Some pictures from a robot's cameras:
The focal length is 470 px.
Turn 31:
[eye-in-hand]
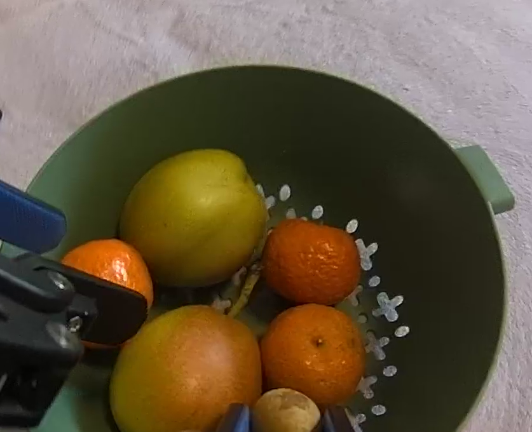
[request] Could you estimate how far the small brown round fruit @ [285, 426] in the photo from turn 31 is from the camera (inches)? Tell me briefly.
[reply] Close to 5.0 inches.
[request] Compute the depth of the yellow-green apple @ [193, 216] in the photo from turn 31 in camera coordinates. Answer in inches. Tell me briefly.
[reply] 7.9 inches or so.
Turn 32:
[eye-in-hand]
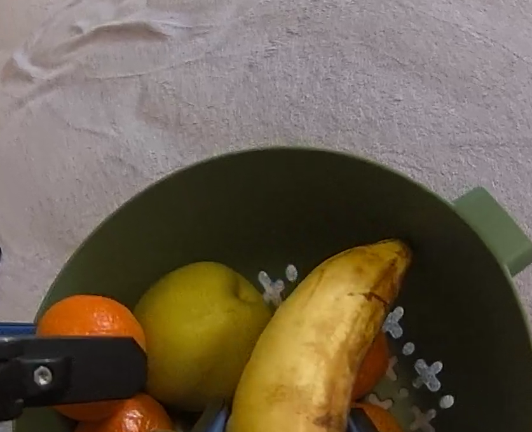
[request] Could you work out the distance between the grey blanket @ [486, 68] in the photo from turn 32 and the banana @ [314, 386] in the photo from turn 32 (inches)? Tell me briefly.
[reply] Approximately 10.2 inches.
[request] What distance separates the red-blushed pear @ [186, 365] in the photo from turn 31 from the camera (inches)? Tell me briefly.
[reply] 6.7 inches from the camera.
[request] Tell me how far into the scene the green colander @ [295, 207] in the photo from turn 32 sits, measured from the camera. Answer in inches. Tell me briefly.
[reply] Maybe 8.0 inches.
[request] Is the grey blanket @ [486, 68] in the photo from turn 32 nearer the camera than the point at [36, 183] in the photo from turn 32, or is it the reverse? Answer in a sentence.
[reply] I'd say the grey blanket @ [486, 68] in the photo from turn 32.
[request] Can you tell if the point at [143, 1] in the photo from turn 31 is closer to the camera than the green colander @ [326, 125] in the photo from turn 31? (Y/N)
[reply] N.
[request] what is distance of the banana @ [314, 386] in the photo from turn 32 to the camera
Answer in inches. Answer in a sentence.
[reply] It's 4.8 inches away.
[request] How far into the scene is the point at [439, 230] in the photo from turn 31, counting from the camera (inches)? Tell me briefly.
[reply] Roughly 7.8 inches.
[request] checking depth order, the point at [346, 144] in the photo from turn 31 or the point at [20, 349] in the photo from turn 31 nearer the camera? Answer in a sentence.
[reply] The nearer one is the point at [20, 349] in the photo from turn 31.
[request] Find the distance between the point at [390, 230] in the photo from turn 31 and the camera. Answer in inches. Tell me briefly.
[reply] About 9.1 inches from the camera.
